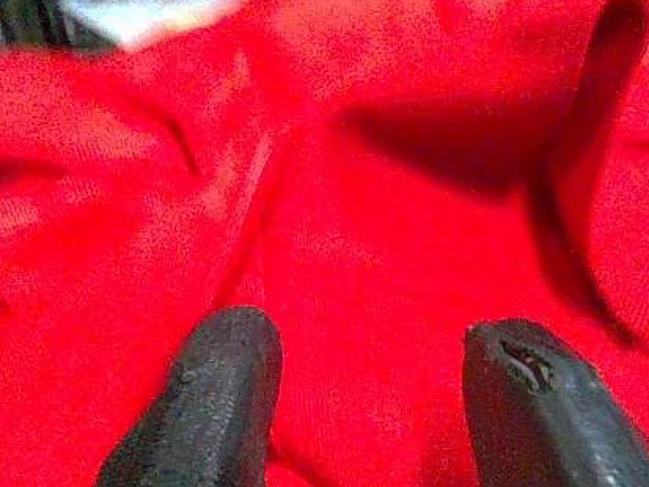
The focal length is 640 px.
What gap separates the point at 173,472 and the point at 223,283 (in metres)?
0.071

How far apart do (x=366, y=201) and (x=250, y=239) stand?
3.3 cm

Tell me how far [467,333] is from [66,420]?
2.54 inches

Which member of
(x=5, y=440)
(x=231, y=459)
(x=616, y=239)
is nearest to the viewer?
(x=231, y=459)

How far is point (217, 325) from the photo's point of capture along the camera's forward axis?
84mm

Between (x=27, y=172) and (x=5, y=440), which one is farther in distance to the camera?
(x=27, y=172)

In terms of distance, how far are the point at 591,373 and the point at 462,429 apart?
38 mm

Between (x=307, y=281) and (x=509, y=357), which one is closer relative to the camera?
(x=509, y=357)

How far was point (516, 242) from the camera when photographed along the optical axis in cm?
14.9

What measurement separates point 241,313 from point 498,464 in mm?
40

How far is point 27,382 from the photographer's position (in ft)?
0.341

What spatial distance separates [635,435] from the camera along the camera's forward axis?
0.213 ft

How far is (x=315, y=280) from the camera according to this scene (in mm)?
138

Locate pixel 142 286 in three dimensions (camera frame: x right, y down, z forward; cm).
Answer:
(-3.5, 0.8, 12.0)

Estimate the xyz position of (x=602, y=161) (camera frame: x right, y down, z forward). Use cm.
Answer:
(5.9, -1.7, 13.7)

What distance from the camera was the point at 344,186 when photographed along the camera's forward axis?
15.8 centimetres

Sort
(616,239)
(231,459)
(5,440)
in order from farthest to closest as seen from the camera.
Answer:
(616,239)
(5,440)
(231,459)

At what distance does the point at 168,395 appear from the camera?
70 mm

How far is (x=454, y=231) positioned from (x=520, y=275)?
0.020m

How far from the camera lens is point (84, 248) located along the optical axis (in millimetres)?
130

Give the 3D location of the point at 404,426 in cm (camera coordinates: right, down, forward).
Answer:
(1.4, 3.2, 10.9)

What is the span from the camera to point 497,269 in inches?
5.71

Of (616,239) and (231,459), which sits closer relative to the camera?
(231,459)
